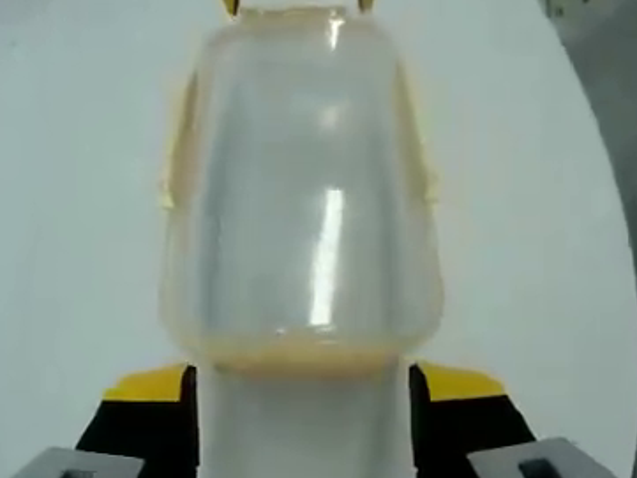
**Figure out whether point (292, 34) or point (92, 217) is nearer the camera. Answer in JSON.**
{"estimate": "point (92, 217)"}

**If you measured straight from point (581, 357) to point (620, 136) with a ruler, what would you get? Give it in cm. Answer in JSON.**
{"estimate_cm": 19.9}

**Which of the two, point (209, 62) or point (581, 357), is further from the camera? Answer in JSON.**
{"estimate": "point (209, 62)"}

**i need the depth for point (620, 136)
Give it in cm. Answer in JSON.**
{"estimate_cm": 24.4}

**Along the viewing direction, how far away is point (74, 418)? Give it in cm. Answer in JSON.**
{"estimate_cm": 17.6}

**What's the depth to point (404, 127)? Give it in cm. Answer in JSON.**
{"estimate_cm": 24.0}

